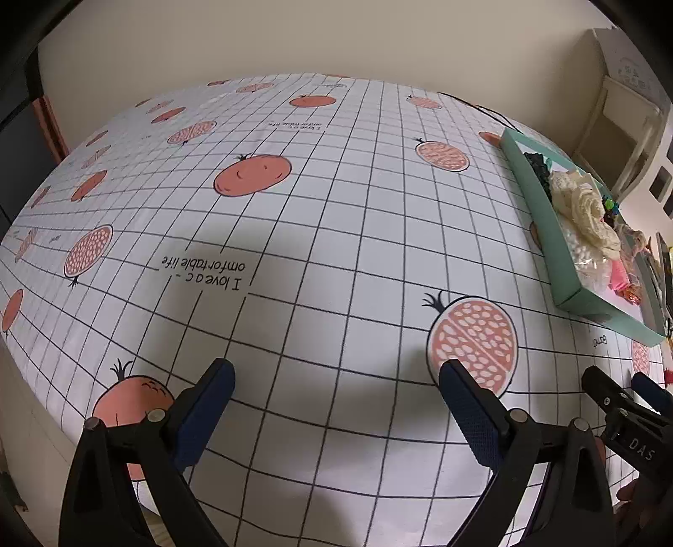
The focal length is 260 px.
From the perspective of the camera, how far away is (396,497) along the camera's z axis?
92 millimetres

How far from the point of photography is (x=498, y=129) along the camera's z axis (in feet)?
1.08

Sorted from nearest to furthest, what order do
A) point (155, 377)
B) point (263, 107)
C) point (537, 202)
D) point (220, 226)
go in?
1. point (155, 377)
2. point (220, 226)
3. point (537, 202)
4. point (263, 107)

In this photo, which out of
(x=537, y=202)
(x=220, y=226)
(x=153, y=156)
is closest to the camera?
(x=220, y=226)

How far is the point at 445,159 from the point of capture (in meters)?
0.24

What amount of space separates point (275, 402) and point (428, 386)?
7.8 centimetres

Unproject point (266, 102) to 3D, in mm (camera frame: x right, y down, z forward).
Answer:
(-107, -288, 312)

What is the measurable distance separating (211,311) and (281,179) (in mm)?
126

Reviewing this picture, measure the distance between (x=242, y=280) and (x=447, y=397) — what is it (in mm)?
129

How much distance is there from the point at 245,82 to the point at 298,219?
1.611ft

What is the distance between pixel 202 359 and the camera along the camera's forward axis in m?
0.12

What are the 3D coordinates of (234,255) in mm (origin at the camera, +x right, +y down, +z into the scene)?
(-65, -22, 159)

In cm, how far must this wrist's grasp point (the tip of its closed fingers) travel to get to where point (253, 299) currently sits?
5.6

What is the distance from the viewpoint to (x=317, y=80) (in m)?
0.38

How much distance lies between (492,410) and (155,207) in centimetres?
27.2

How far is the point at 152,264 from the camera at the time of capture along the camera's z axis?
0.503ft

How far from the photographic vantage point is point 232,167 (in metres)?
0.21

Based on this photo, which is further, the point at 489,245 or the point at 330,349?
the point at 489,245

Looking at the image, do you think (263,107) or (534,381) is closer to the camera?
(534,381)

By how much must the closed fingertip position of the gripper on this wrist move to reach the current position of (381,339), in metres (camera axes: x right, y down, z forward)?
(0.025, -0.008, 0.004)

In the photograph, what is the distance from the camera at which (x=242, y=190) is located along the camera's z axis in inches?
7.60

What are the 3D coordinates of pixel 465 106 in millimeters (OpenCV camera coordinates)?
(265, -372, 378)

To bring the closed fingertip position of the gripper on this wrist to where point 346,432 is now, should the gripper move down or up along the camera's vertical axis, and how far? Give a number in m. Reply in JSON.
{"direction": "down", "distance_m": 0.033}

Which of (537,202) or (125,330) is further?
(537,202)

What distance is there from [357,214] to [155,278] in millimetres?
152

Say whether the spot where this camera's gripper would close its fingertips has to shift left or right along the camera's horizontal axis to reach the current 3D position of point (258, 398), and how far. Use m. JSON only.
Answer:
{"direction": "left", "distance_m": 0.038}

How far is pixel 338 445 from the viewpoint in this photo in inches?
4.17
